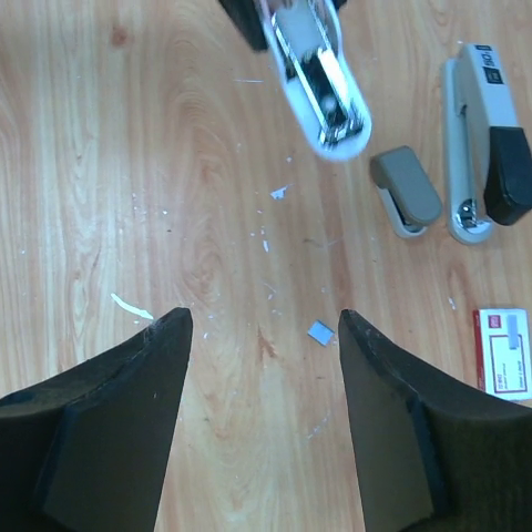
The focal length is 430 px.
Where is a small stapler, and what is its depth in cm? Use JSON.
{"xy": [491, 177], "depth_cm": 29.4}
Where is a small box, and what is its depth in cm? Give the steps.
Location: (503, 355)
Opposite edges: (477, 356), (530, 353)
Span in pixels = √((530 − 477)² + (356 − 353)²) = 53 px
Physical span ≈ 4.2 cm
Distance from the camera = focal length × physical span ÷ span in pixels = 430 × 4.2 ÷ 53 = 34.1 cm
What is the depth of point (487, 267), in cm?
34.4
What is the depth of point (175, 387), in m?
0.127
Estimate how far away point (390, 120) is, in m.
0.350
